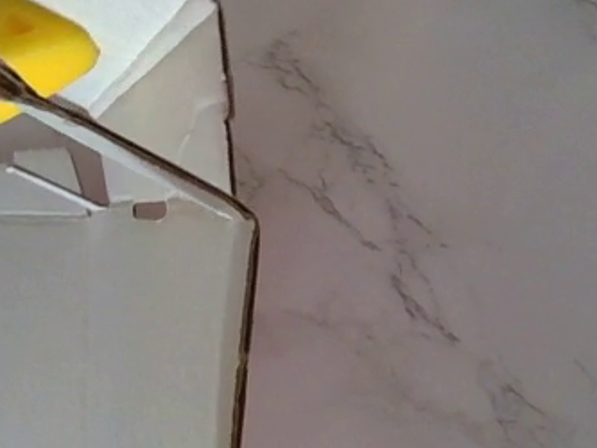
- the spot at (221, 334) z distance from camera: 26.3 cm
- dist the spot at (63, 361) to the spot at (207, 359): 7.4 cm
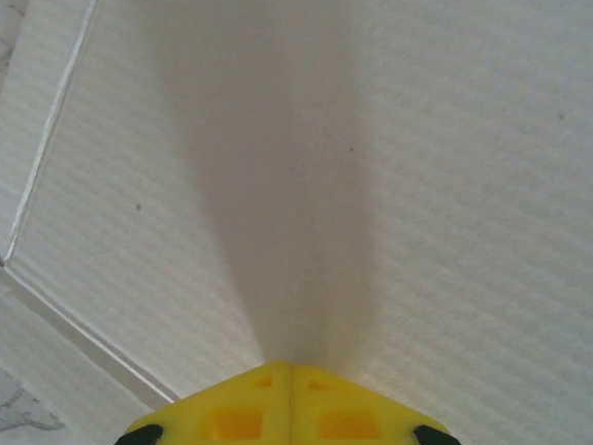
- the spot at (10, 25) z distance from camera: 12.1 cm
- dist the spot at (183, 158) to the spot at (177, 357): 5.2 cm
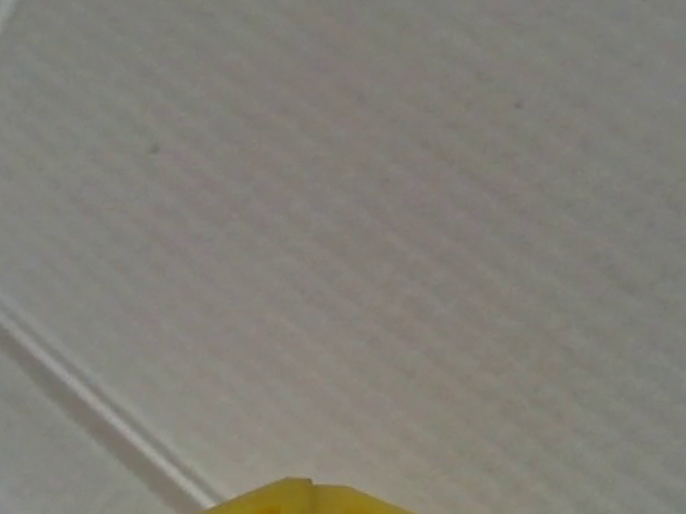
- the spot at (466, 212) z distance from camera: 11.0 cm
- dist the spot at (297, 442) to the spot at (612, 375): 4.9 cm
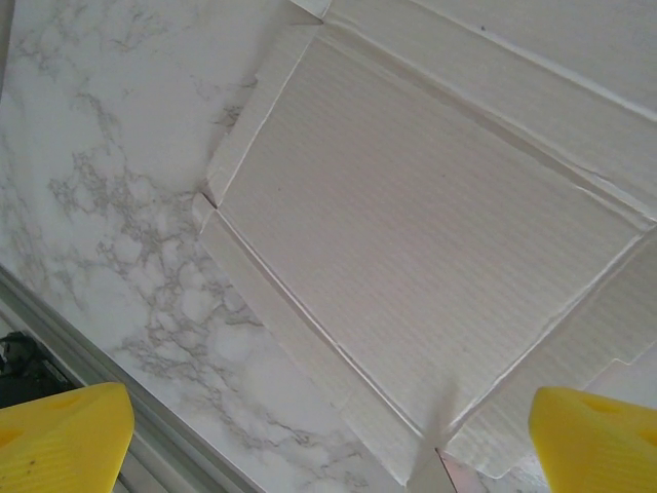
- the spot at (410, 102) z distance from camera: 19.8 cm
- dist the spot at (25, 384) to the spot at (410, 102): 41.6 cm
